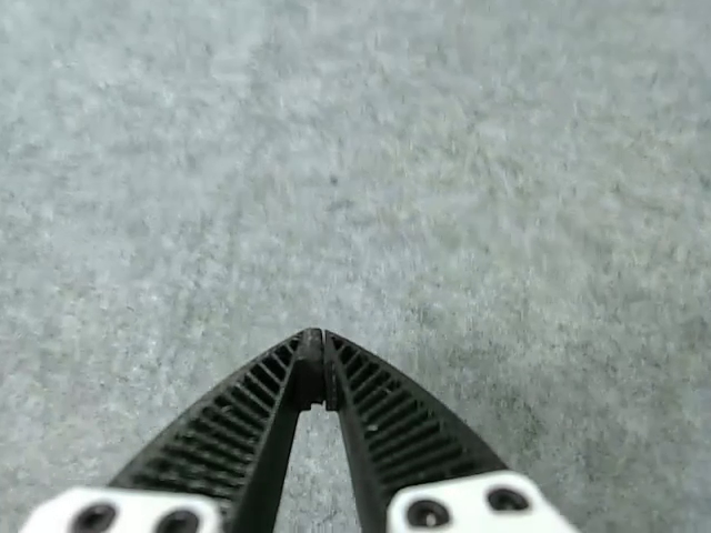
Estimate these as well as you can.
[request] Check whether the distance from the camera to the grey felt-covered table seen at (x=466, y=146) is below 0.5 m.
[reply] Yes
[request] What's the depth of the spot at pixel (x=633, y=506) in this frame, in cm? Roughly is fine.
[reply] Depth: 16 cm.
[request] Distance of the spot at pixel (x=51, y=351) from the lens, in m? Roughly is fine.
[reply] Depth: 0.20 m.
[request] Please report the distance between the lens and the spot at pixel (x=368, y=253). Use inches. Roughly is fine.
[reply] Maybe 8 in.
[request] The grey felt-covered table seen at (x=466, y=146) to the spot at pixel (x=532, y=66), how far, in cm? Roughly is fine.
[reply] 6 cm or so.
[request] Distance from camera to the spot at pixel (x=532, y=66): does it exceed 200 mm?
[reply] Yes
